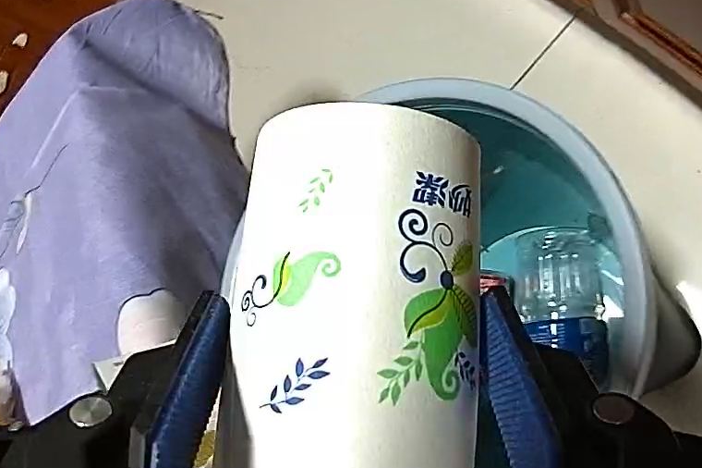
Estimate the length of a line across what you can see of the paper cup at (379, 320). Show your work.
True size: about 4.7 cm
Endpoints: (231, 320), (477, 321)
Apparent size = sqrt((477 - 231)^2 + (321 - 320)^2) = 246 px
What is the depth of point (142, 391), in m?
0.08
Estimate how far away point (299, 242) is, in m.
0.10
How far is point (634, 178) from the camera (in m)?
0.61
